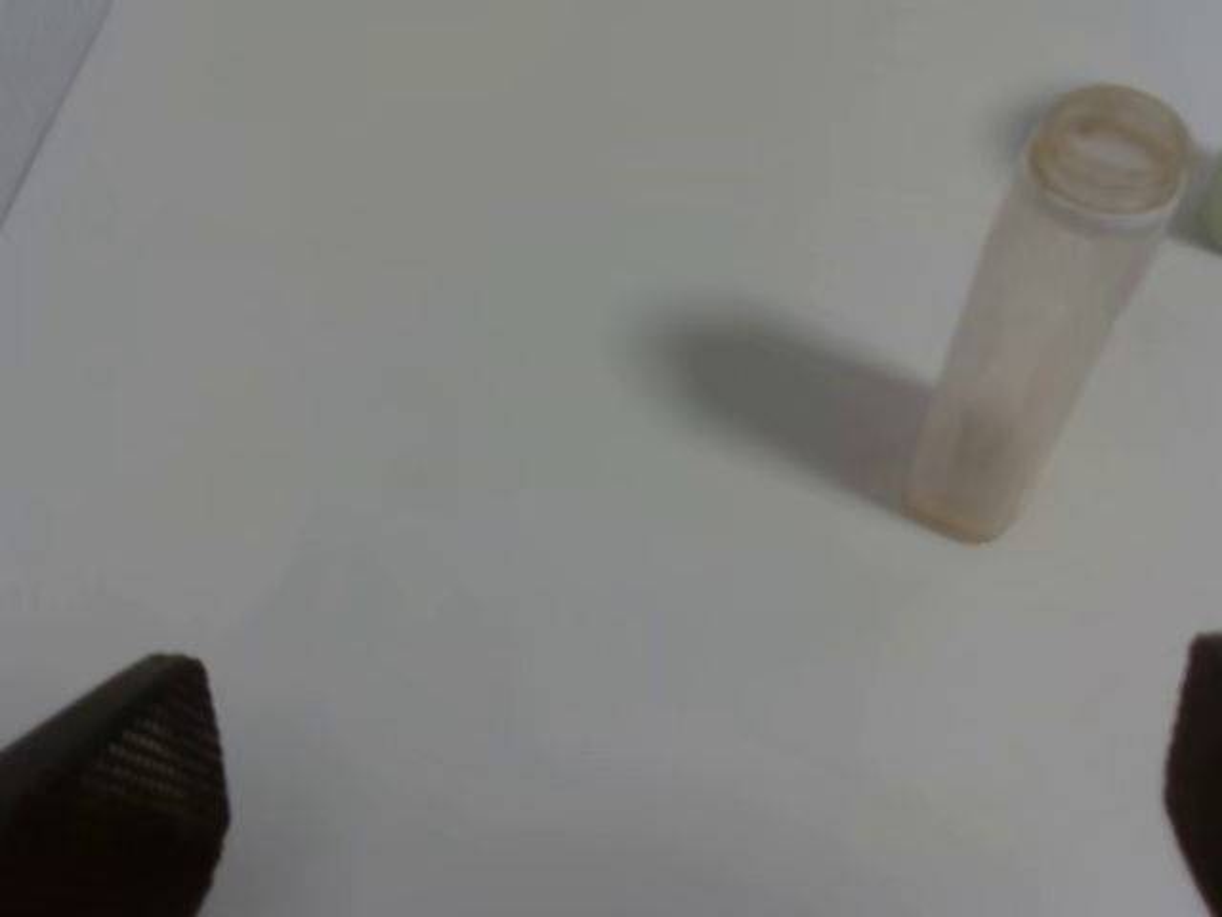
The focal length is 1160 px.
> Please check if the bottle's width goes beyond 51 millimeters.
no
> How far into the scene is the bottle, counting from the camera in millimetres?
309 millimeters
